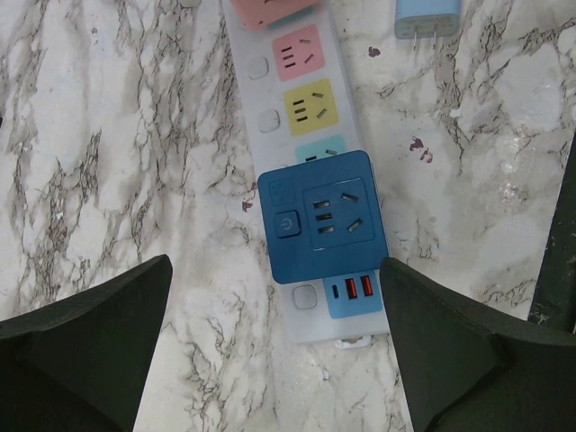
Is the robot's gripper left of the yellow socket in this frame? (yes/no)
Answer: Yes
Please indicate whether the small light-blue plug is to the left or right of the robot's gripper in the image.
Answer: right
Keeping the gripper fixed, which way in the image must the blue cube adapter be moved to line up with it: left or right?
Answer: left
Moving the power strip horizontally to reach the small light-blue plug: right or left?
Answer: right
